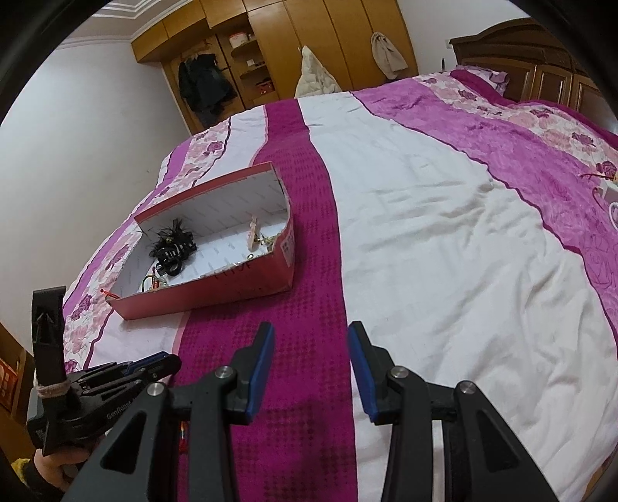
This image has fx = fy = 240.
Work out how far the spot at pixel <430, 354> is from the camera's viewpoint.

145 mm

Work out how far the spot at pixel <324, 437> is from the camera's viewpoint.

126 mm

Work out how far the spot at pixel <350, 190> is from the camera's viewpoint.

335 mm

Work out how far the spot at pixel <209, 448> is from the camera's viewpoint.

44 mm

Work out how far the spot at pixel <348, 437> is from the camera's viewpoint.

122 mm

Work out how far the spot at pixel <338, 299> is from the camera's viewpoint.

205 mm

